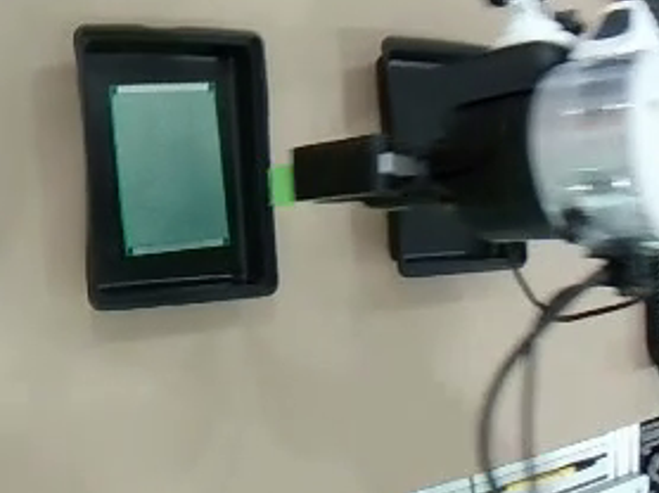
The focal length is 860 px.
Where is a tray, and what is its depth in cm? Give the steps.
Location: (96, 178)
Opposite edges: (168, 29), (183, 304)
Size in the image = √((183 - 168)² + (304 - 29)²) = 275 px
Actual size ≈ 19.1 cm
Distance from the camera = focal length × actual size / size in the image = 860 × 19.1 / 275 = 59.7 cm
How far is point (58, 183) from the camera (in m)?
0.566
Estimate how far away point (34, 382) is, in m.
0.574
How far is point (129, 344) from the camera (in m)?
0.599
